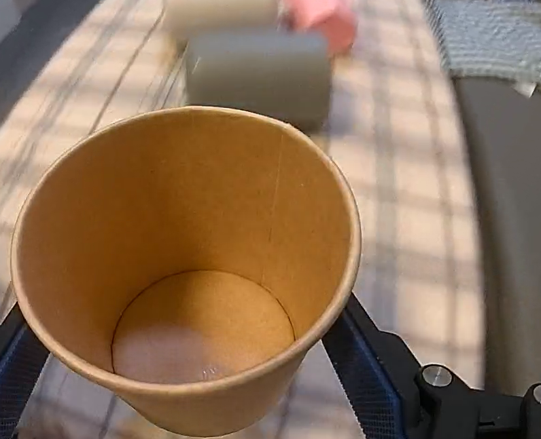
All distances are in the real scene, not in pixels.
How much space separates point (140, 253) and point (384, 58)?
13.27 inches

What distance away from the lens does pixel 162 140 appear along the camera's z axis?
12.7 cm

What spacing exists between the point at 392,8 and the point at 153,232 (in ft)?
1.439

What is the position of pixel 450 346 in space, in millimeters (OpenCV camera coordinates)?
(114, 79, 236)

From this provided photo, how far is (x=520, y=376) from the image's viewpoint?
1.426ft

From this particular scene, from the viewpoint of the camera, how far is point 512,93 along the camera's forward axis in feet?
2.291

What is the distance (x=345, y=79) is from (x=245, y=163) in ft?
0.878

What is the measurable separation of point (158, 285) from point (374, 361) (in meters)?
0.100

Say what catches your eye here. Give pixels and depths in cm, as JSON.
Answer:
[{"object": "brown paper cup", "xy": [185, 264], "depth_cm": 16.5}]

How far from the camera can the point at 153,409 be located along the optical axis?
90mm

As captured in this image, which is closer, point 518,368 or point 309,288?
point 309,288

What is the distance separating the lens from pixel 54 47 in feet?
4.015

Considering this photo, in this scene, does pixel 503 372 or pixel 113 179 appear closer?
pixel 113 179

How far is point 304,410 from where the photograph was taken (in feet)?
0.699

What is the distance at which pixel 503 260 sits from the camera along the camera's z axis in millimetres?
532

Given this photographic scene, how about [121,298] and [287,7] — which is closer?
[121,298]

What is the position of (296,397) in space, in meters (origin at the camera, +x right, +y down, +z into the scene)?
(0.017, 0.098, 0.217)

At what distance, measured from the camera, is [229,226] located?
0.152m
